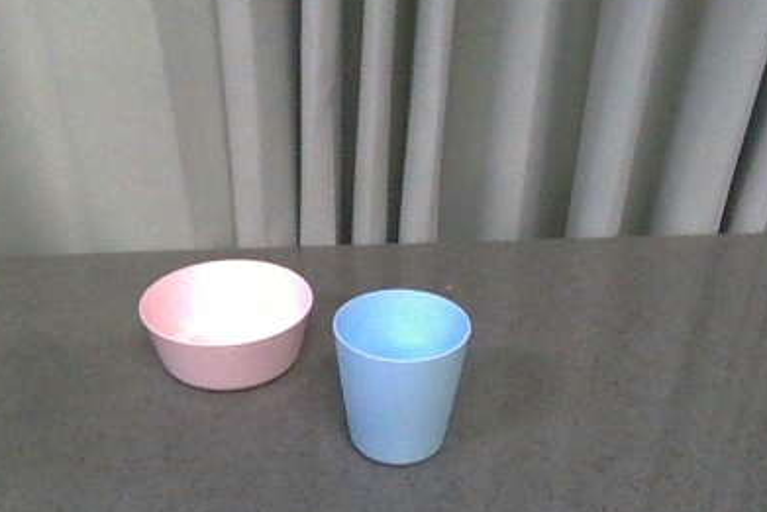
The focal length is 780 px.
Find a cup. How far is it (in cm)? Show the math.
Pixel: (401, 338)
Edges: (402, 291), (402, 463)
Size in pixels = 463 − 291 = 172 px
True size ≈ 10.2 cm
Depth = focal length × true size ÷ size in pixels = 780 × 10.2 ÷ 172 = 46.3 cm
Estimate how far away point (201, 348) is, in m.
0.496
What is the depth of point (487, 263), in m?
0.676
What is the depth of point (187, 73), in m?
0.623
